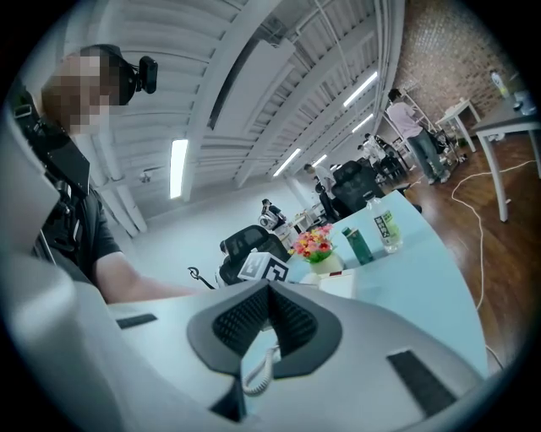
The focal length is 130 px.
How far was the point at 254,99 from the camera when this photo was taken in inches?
59.19

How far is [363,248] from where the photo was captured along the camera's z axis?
0.33 metres

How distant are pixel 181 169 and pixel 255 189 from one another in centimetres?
281.7

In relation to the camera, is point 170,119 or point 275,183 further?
point 275,183

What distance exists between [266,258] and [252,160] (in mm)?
3389

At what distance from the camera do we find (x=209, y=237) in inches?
111.55

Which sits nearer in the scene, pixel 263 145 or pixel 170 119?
pixel 170 119

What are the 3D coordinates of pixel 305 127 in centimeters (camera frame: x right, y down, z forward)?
(110.1, -280.6, 354.2)

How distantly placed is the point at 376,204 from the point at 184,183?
9.576ft

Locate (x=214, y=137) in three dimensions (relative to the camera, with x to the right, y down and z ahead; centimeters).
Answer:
(-107.8, -149.9, 209.9)

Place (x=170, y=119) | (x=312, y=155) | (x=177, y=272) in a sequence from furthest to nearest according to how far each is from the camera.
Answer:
(x=312, y=155)
(x=177, y=272)
(x=170, y=119)

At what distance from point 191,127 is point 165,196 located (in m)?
1.87

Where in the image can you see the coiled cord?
(256,371)

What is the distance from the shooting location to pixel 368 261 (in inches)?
13.10

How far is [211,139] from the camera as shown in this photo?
6.923 ft

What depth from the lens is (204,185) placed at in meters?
3.21

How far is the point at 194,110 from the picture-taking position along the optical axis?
1305 millimetres

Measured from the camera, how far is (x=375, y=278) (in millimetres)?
265
